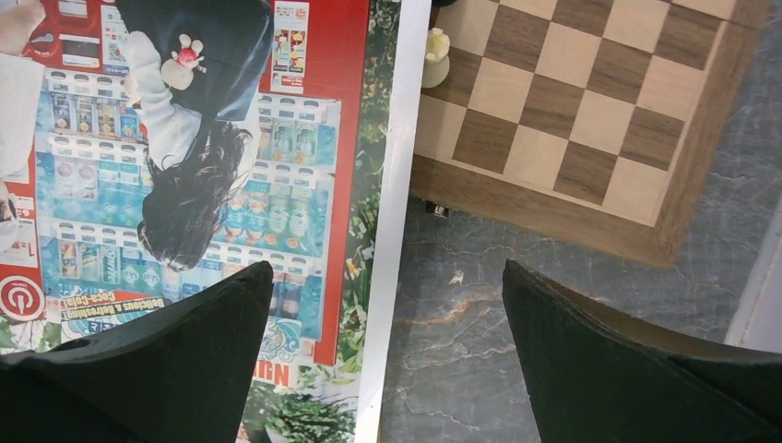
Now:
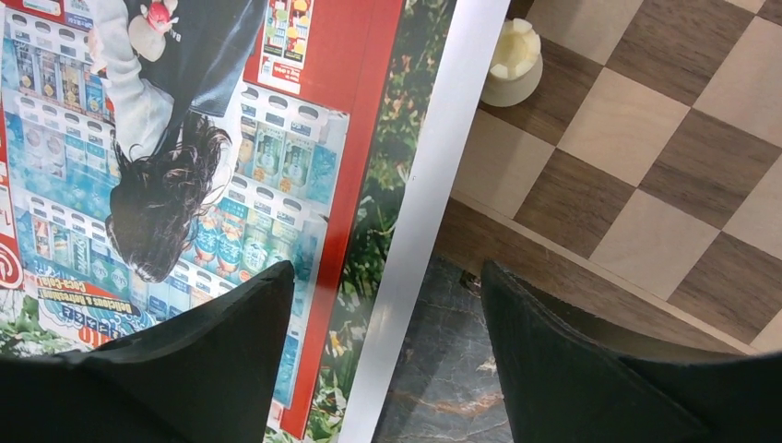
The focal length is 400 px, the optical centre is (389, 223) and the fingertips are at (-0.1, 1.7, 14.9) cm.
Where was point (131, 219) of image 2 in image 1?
[163, 219]
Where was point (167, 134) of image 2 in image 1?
[196, 142]
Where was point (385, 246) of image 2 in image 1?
[379, 181]
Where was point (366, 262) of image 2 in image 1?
[367, 197]
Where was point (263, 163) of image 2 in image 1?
[279, 147]
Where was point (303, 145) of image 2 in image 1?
[310, 127]
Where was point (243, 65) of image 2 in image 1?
[258, 81]
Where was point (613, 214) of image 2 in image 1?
[510, 142]
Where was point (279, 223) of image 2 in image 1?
[297, 188]
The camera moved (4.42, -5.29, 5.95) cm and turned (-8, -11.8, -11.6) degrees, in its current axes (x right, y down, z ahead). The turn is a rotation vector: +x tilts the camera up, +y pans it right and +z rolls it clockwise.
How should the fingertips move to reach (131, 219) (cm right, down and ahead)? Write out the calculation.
In image 1: (163, 219)
Lens distortion: small
With the camera's turn undone = (163, 219) rotated by (8, 11.8, 11.6) degrees = (269, 131)
Parallax in x = 269 - 131 = 138 px
Pixels from centre = 269 - 389 = -120 px
Depth = (focal length · move right - pixels from centre · move ahead) / parallax = (400 · 4.42 - (-120) · 5.95) / 138 = (1768 - (-714)) / 138 = 2482 / 138 = 18.0 cm
Right of the camera = (x - centre x) · depth / focal length = (131 - 389) · 18.0 / 400 = -11.6 cm
Down from the camera = (y - centre y) · depth / focal length = (219 - 223) · 18.0 / 400 = -0.2 cm
From the fingertips = (right, down, depth) - fingertips = (-11.6, -0.2, 18.0) - (-0.1, 1.7, 14.9) = (-11.5, -1.9, 3.1) cm
Would closing now pinch that exact spot? no
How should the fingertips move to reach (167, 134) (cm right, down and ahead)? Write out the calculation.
In image 1: (196, 142)
Lens distortion: small
With the camera's turn undone = (196, 142) rotated by (8, 11.8, 11.6) degrees = (308, 61)
Parallax in x = 308 - 167 = 141 px
Pixels from centre = 308 - 389 = -81 px
Depth = (focal length · move right - pixels from centre · move ahead) / parallax = (400 · 4.42 - (-81) · 5.95) / 141 = (1768 - (-481.95)) / 141 = 2249.95 / 141 = 16.0 cm
Right of the camera = (x - centre x) · depth / focal length = (167 - 389) · 16.0 / 400 = -8.9 cm
Down from the camera = (y - centre y) · depth / focal length = (134 - 223) · 16.0 / 400 = -3.6 cm
From the fingertips = (right, down, depth) - fingertips = (-8.9, -3.6, 16.0) - (-0.1, 1.7, 14.9) = (-8.8, -5.3, 1.1) cm
Would closing now pinch that exact spot? no
